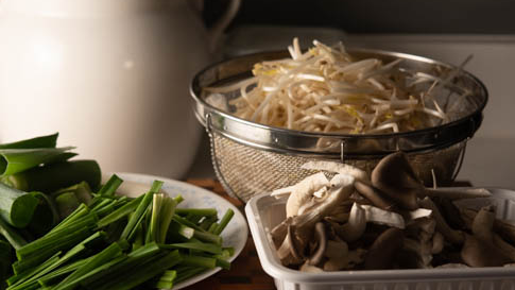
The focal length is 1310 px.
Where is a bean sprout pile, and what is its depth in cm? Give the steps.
Pixel: (335, 94)
Edges: (209, 89), (445, 104)
Size in pixels = sqrt((445 - 209)^2 + (104 - 89)^2) = 236 px
True size: about 17.6 cm
Distance from the camera = focal length * true size / size in pixels = 1310 * 17.6 / 236 = 97.7 cm
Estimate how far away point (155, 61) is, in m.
1.038
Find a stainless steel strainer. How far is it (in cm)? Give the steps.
Pixel: (290, 148)
Edges: (209, 137), (481, 122)
Size in pixels = sqrt((481 - 209)^2 + (137 - 122)^2) = 272 px
True size: about 19.7 cm
Distance from the camera = focal length * true size / size in pixels = 1310 * 19.7 / 272 = 94.9 cm
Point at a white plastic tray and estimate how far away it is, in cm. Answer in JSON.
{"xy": [421, 287], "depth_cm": 80.2}
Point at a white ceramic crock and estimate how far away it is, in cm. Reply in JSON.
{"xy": [97, 57], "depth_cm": 102.2}
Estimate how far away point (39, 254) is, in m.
0.848
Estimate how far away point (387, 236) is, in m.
0.805
